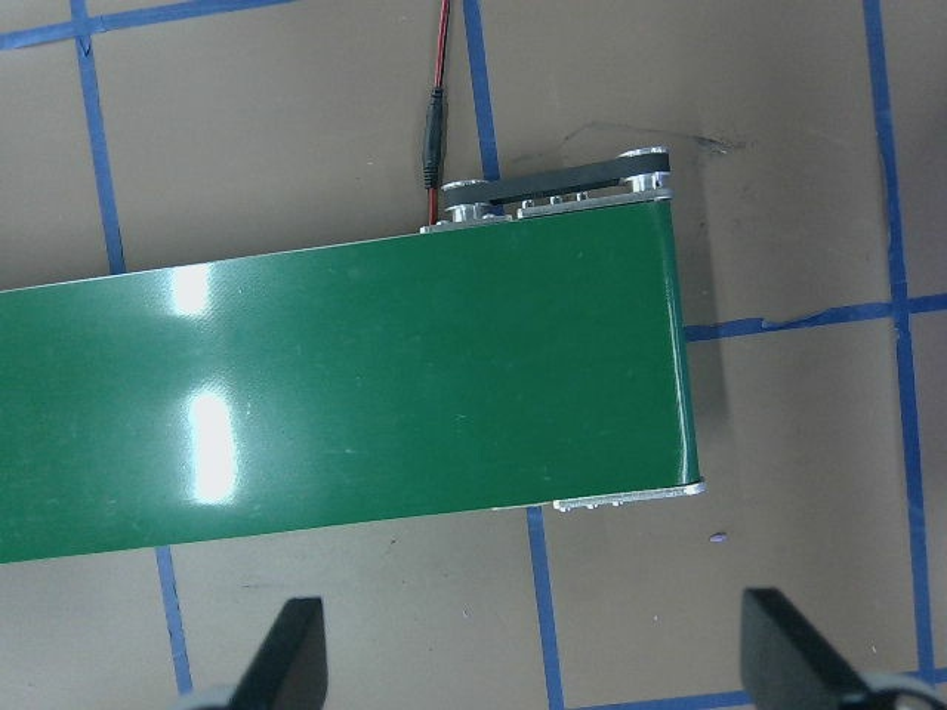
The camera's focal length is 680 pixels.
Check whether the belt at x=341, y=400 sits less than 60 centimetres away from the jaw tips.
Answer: Yep
